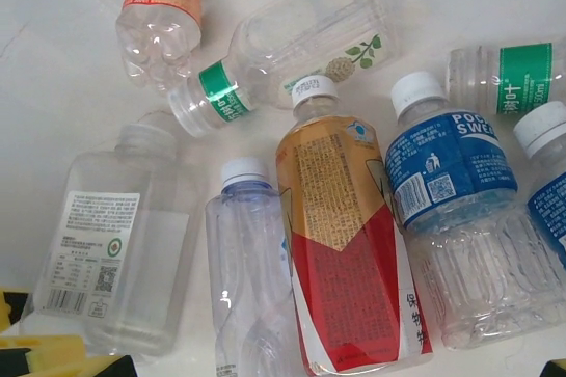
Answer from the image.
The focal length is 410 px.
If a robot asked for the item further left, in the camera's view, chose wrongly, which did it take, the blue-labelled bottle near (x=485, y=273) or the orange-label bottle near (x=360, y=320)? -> the blue-labelled bottle
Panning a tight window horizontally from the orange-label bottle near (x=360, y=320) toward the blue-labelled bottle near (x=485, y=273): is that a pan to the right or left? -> right
